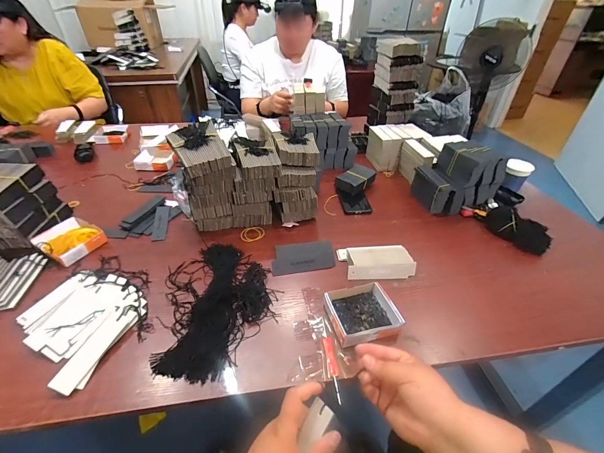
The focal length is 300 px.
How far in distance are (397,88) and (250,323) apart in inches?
34.16

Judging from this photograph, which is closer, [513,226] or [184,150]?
[184,150]

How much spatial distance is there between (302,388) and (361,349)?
0.270 feet

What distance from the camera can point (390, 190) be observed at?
927 millimetres

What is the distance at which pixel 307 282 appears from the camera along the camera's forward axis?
616mm

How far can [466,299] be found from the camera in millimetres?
586

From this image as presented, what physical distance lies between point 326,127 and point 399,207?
13.03 inches

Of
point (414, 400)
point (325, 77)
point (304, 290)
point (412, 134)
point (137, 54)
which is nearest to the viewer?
point (414, 400)

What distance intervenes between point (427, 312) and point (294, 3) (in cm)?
117.2

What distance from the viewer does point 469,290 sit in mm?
609

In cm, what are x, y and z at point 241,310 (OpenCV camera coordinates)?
(-11.0, 15.3, 54.3)

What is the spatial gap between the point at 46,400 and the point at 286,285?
0.40 m

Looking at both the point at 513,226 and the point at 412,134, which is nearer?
the point at 513,226

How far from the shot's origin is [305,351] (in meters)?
0.50

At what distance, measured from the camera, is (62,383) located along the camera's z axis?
17.10 inches

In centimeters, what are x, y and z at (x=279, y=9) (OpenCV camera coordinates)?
(-8.8, -84.1, 115.8)

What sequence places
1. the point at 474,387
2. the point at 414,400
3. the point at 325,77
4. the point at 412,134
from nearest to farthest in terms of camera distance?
the point at 414,400 → the point at 412,134 → the point at 474,387 → the point at 325,77

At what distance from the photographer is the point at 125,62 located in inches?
77.64

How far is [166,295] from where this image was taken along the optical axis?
58.3 centimetres

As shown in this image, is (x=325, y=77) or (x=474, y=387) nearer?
(x=474, y=387)

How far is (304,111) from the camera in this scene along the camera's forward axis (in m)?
1.03

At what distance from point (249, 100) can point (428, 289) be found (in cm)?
119.2

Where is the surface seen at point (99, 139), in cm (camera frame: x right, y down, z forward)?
(-77.0, -33.0, 113.7)
